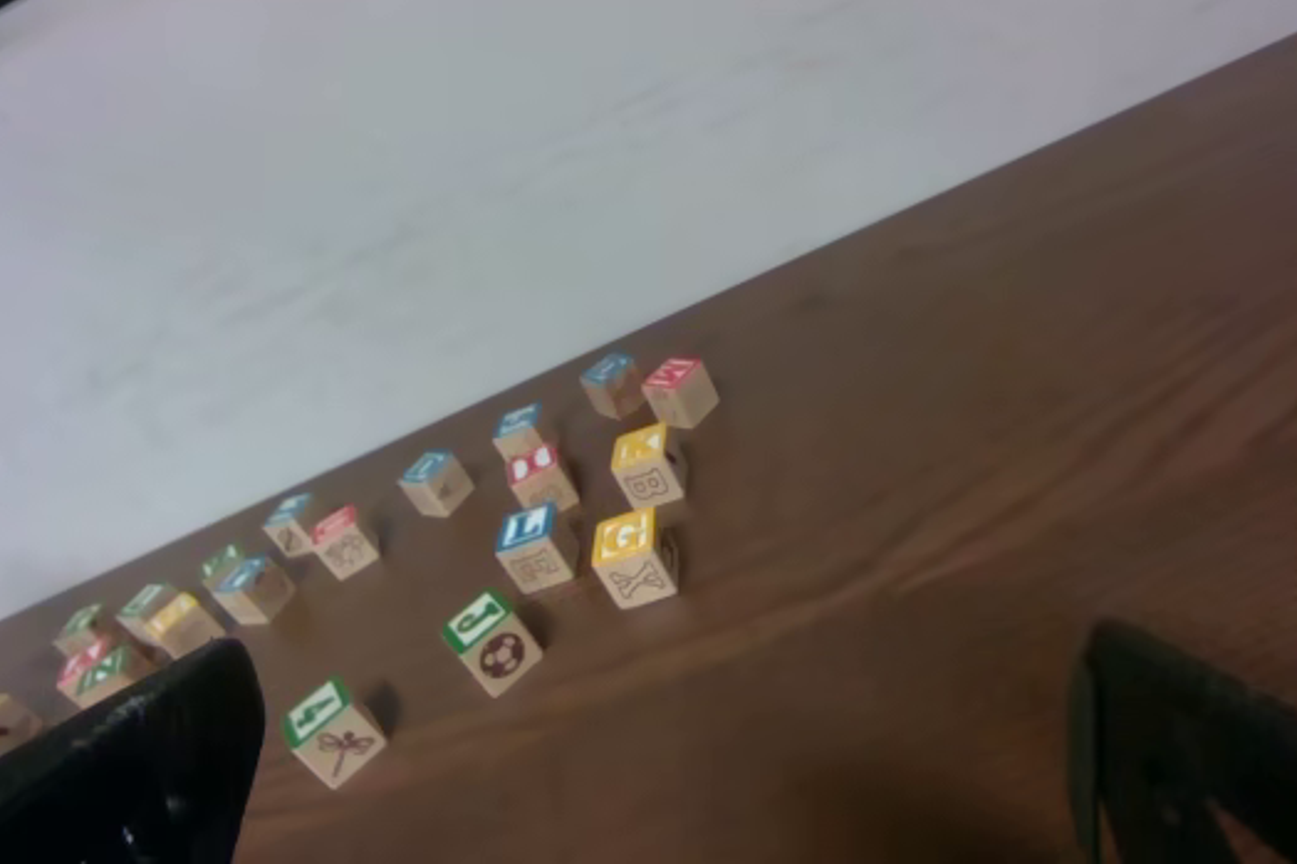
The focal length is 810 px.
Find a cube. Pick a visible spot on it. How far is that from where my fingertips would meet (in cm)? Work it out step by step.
Where the fingertips would meet: at (651, 710), depth ≈ 9.5 cm
Cube: at (332, 731), depth ≈ 34.9 cm
Forward = object depth - fingertip depth = 34.9 - 9.5 = 25.4 cm
Right of the fingertips ≈ -14.0 cm
Down from the fingertips ≈ 10.3 cm
Straight-line distance = √(forward² + right² + down²) = √(25.4² + (-14.0)² + 10.3²) = 30.8 cm
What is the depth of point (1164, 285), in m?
0.398
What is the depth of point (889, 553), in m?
0.330
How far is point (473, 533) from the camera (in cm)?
48.2
